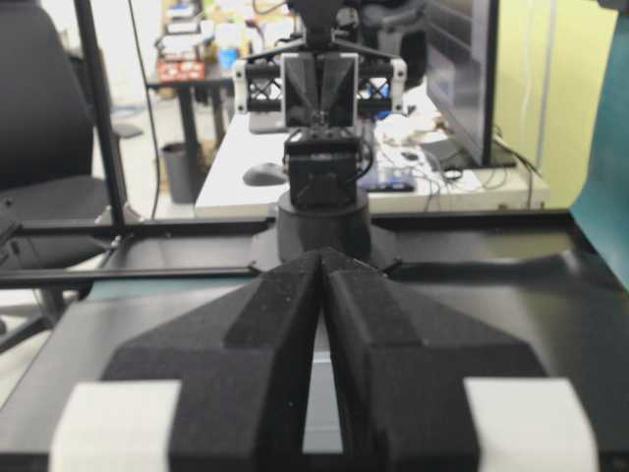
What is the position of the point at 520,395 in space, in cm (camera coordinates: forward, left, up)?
(7.8, -2.6, -1.8)

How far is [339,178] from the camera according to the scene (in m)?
0.66

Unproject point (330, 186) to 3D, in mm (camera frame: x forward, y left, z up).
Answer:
(659, -21, 61)

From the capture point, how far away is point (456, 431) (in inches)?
3.03

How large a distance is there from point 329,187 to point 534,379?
0.58m

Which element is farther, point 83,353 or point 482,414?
point 83,353

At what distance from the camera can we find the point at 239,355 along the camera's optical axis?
0.09 metres

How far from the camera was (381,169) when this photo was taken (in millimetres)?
1230

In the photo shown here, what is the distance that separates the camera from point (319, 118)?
1.897 feet

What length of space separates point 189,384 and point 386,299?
0.04 metres

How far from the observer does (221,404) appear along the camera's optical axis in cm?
7.8

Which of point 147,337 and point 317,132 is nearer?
point 147,337

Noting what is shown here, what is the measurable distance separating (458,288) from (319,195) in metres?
0.19

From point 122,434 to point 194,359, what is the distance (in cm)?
1.2

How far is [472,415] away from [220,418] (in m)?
0.03

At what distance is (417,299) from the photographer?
0.365ft

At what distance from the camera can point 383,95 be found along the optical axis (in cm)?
59.7

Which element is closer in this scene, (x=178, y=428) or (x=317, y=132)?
(x=178, y=428)

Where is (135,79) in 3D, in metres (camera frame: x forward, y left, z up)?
(3.933, 1.080, 1.023)

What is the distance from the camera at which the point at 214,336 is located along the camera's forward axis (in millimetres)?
89
